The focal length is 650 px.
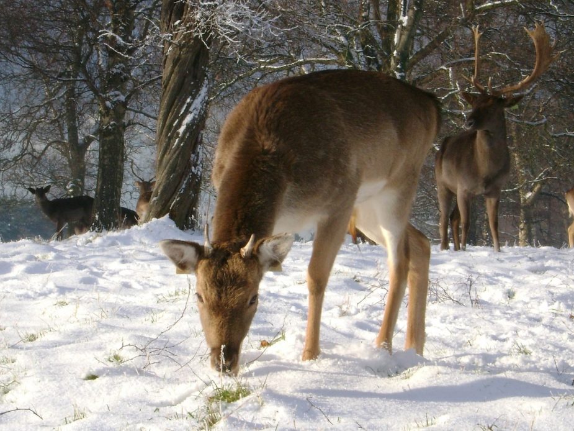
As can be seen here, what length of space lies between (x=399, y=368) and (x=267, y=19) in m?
10.5

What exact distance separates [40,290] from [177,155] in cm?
516

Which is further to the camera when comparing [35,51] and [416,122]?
[35,51]

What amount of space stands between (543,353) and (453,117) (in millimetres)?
12453

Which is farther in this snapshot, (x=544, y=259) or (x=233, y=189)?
(x=544, y=259)

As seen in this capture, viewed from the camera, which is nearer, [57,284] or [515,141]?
[57,284]

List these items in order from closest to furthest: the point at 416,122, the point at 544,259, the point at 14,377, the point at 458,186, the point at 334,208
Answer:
the point at 14,377 < the point at 334,208 < the point at 416,122 < the point at 544,259 < the point at 458,186

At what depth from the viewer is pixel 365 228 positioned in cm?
556

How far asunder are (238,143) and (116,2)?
13.4 m

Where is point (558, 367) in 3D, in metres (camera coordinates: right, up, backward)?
(1.81, -1.01, -4.30)

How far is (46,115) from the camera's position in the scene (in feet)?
66.0

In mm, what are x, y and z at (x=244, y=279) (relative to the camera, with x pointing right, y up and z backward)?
(-229, -340, -3470)

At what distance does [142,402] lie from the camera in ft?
10.4

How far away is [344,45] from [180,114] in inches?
222

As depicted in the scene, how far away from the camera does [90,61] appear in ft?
56.2

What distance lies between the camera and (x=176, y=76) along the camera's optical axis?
1099 cm

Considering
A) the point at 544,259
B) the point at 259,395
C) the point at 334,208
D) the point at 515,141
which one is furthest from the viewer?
the point at 515,141

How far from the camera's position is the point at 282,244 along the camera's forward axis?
3.45 metres

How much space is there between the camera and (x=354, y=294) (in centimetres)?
630

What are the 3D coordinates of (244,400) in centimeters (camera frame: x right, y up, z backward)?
(-20, -87, -305)

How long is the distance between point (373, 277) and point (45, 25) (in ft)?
39.3

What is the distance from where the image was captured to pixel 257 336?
463 centimetres

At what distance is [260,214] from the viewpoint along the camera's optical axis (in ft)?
12.6
